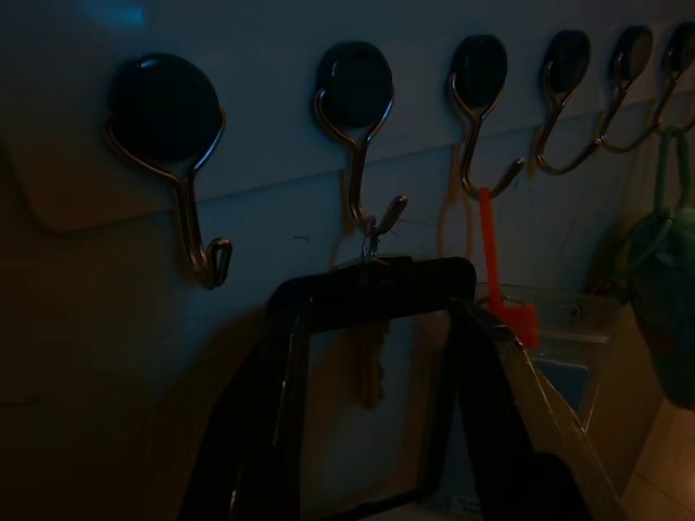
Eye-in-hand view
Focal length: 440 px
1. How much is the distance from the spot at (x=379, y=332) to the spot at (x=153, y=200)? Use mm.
79 millimetres
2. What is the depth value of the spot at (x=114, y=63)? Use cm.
7.2 centimetres
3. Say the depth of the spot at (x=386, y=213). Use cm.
11.3 centimetres
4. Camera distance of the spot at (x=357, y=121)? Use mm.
100 millimetres
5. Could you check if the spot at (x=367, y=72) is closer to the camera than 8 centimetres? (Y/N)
N
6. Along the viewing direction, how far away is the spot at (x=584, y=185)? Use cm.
18.4 centimetres
